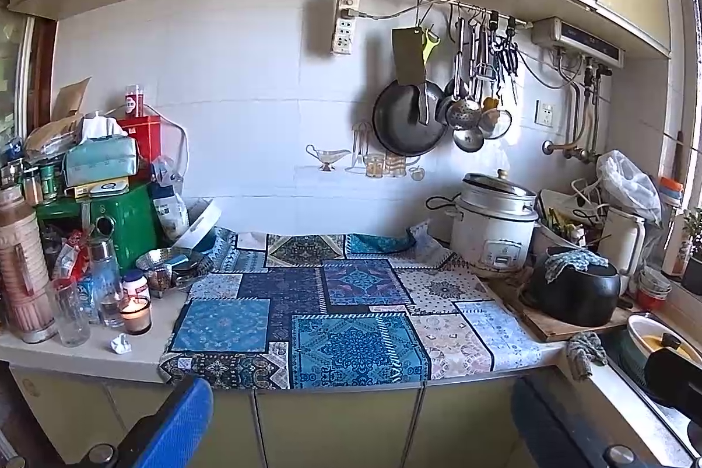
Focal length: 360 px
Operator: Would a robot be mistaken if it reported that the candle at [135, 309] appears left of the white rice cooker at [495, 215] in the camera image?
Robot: No
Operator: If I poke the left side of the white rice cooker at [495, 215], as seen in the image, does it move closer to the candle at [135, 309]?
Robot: No
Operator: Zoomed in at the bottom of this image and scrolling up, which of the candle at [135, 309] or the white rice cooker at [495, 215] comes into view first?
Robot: The candle
